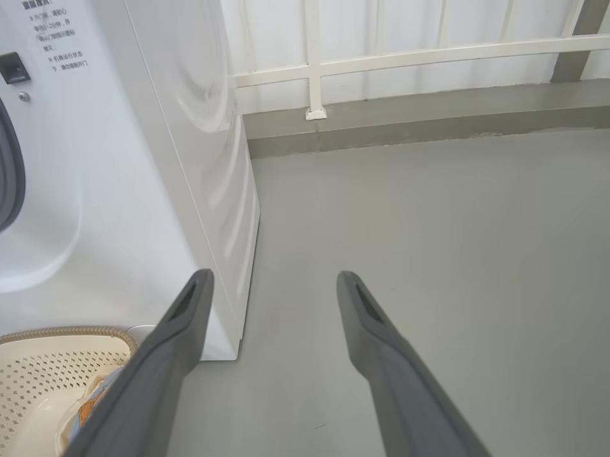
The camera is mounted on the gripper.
> Q: distance between the spot at pixel (280,387) and the spot at pixel (279,163)?
A: 288.0 cm B: 181.4 cm C: 114.2 cm D: 71.9 cm
D: 71.9 cm
> Which is at a greater distance from the camera, the spot at pixel (487,367) or the spot at pixel (454,149)?
A: the spot at pixel (487,367) B: the spot at pixel (454,149)
B: the spot at pixel (454,149)
> What's farther from the viewpoint: the spot at pixel (279,163) or the spot at pixel (248,213)?
A: the spot at pixel (248,213) B: the spot at pixel (279,163)
B: the spot at pixel (279,163)
> I'd like the distance from the camera to the spot at pixel (588,317).
A: 128.7 cm B: 202.1 cm C: 52.2 cm D: 82.0 cm
C: 52.2 cm
> how far the spot at pixel (454,149) from the spot at pixel (588,317)
A: 87.4 cm B: 58.6 cm
B: 58.6 cm
> Guess how far the spot at pixel (108,25) is from the lens.
A: 20.5 cm B: 72.2 cm C: 10.9 cm D: 38.5 cm
A: 20.5 cm
> Tell me how far into the scene the spot at pixel (280,387) sits, measured from the camera.
A: 196.2 cm B: 46.5 cm C: 95.5 cm
B: 46.5 cm
